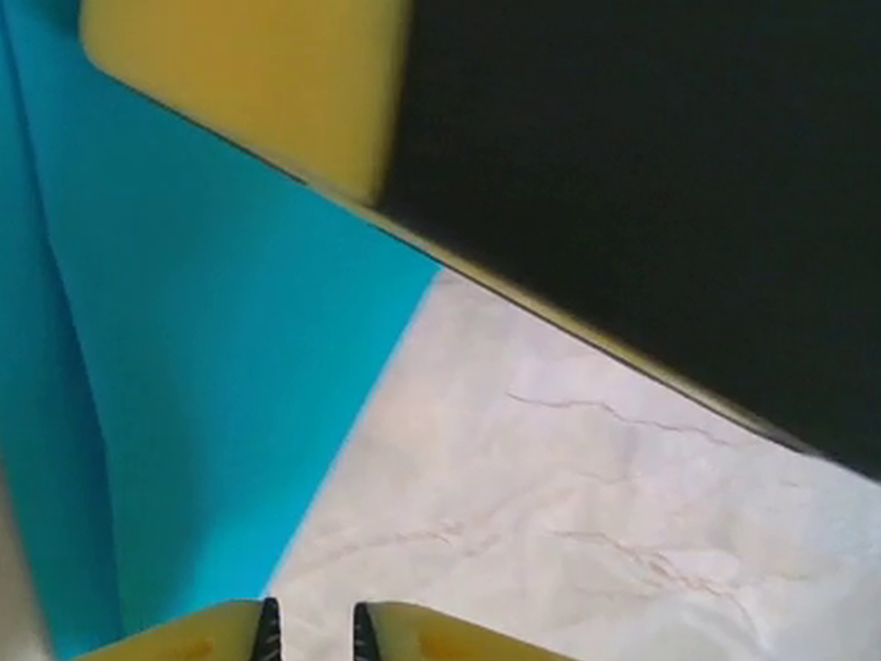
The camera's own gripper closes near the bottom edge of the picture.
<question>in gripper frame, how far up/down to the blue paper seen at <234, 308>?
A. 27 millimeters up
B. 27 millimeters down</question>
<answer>A.</answer>
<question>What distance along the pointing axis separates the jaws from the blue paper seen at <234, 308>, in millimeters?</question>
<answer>24 millimeters.</answer>
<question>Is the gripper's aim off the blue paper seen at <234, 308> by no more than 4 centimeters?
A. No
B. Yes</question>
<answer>B.</answer>
